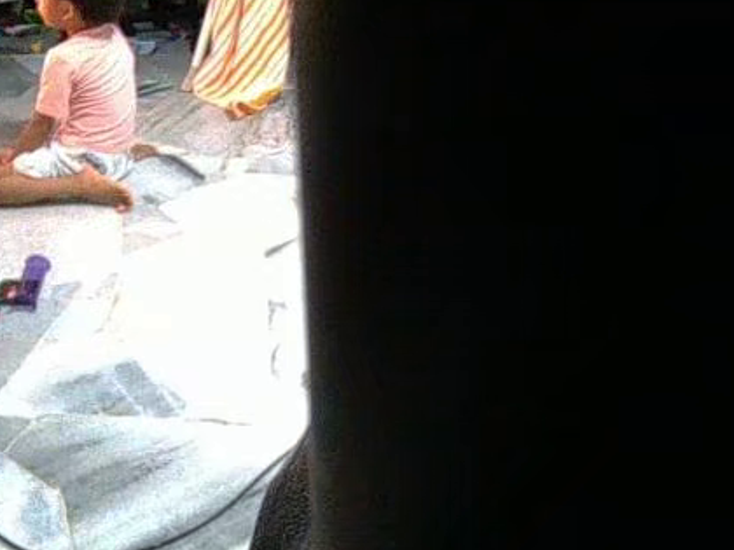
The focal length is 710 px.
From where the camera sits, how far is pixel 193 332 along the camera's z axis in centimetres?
131.4

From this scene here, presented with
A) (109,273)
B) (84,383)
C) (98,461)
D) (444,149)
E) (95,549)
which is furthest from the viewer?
(109,273)

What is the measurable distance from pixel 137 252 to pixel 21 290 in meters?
0.244

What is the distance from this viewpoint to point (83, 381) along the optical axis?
3.894 feet

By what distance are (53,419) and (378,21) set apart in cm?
119.6

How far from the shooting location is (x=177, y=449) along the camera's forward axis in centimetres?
108.0

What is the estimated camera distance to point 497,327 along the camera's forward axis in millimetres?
52

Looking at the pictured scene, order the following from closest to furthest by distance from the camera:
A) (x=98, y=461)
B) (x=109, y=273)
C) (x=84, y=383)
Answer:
1. (x=98, y=461)
2. (x=84, y=383)
3. (x=109, y=273)

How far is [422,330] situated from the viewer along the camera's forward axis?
0.054 meters

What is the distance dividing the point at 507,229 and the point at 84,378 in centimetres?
125.4

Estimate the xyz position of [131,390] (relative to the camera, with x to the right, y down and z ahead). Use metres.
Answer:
(-0.387, 0.191, 1.179)

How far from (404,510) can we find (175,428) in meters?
1.118

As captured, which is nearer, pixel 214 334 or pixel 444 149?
pixel 444 149

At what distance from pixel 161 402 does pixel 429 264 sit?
1178 mm

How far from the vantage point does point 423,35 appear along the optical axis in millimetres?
48

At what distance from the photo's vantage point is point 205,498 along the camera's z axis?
1010mm

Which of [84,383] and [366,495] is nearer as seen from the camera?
[366,495]

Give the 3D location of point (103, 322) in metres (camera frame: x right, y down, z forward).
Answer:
(-0.482, 0.087, 1.320)

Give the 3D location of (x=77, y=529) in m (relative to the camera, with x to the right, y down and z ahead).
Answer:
(-0.389, 0.344, 0.956)

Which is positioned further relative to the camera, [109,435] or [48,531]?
[109,435]

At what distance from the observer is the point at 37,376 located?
1191 millimetres

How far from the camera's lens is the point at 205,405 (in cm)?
116.0

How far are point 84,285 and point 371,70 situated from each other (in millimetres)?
1465
